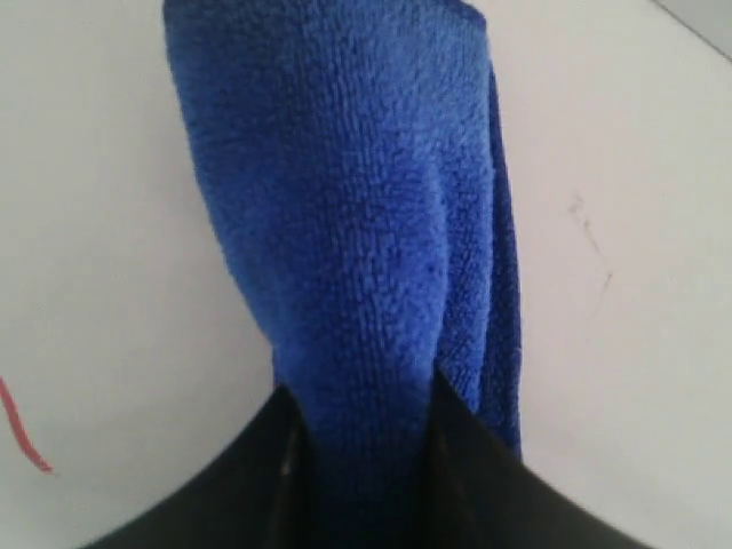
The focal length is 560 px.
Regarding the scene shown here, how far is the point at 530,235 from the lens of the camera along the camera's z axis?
151 mm

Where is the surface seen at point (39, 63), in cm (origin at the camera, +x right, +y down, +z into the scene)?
(-7.4, -4.3, 12.9)

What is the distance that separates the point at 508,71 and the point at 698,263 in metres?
0.07

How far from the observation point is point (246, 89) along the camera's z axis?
3.58 inches

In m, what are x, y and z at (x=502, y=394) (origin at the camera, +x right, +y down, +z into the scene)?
(0.035, 0.036, 0.143)

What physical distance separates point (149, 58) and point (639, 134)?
130 mm

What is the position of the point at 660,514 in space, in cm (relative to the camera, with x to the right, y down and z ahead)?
(8.0, 7.1, 15.4)

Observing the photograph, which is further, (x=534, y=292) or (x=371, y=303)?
(x=534, y=292)

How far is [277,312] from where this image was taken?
0.303 feet

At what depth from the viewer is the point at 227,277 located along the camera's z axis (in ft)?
0.45

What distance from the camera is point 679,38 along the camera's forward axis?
0.16 metres

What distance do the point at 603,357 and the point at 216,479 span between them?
117mm

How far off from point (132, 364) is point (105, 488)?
0.093ft

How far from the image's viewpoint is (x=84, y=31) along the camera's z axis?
132 millimetres

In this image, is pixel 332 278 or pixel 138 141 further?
pixel 138 141

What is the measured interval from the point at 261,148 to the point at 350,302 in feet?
0.09

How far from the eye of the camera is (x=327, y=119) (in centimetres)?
8.8

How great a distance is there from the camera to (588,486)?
0.15 metres

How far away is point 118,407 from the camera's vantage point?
13.1 cm
